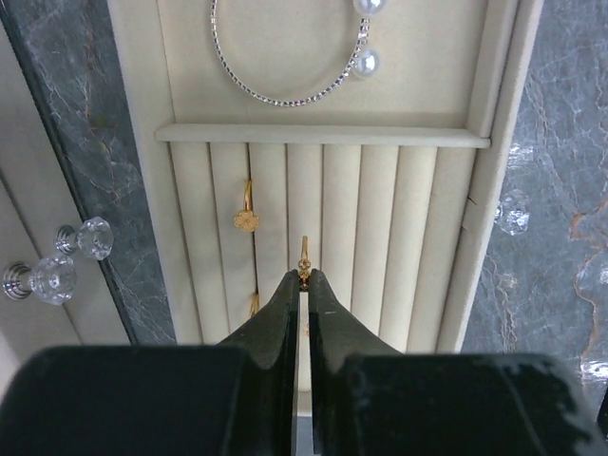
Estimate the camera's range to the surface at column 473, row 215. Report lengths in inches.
Its depth is about 5.8 in.
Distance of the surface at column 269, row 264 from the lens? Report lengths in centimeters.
Maybe 17.2 cm.
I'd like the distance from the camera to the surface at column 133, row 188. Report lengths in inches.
About 6.9 in from the camera.
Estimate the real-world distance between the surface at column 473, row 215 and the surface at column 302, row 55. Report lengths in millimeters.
The distance is about 92 mm.
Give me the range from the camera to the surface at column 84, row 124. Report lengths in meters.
I'd say 0.162 m.
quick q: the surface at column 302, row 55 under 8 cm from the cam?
nope
